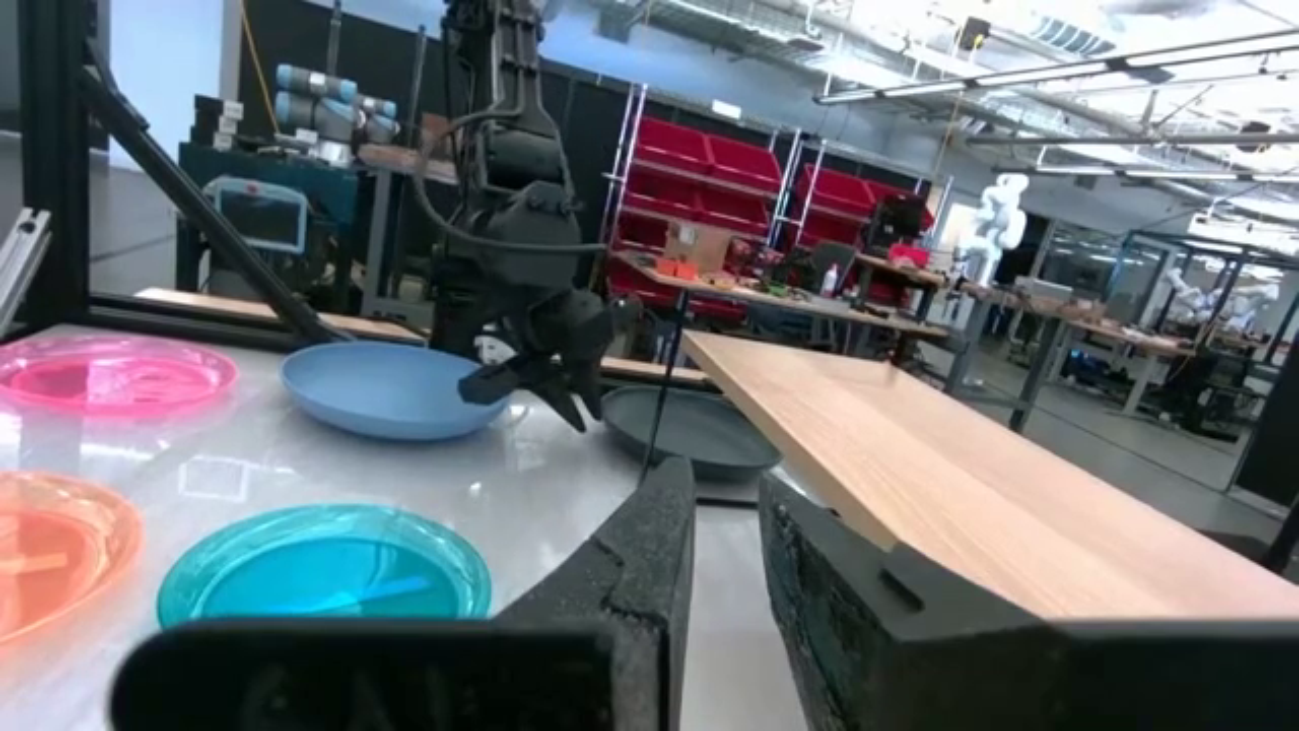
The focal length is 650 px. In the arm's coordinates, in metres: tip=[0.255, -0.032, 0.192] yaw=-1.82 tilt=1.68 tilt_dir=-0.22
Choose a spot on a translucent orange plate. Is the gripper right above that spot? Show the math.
Translucent orange plate: at (70, 524)
Going straight down, the gripper lands: below the picture
Offset right in the picture ≈ -0.284 m
Offset up in the picture ≈ 0.202 m
Picture right, in the arm's axes = (cos(yaw), sin(yaw)) = (cos(-1.82), sin(-1.82)) = (-0.247, -0.969)
Picture up, in the arm's axes = (-sin(yaw), cos(yaw)) = (0.969, -0.247)
Move = offset right * picture right + offset up * picture up = -0.284 * (-0.247, -0.969) + 0.202 * (0.969, -0.247) = (0.266, 0.225) m
Target = tip + move = (0.255, -0.032) + (0.266, 0.225) = (0.521, 0.193) m
Length of the move = sqrt(0.266^2 + 0.225^2) = 0.348 m
Lined up (within 0.02 m)? 0.348 >= 0.02, so no
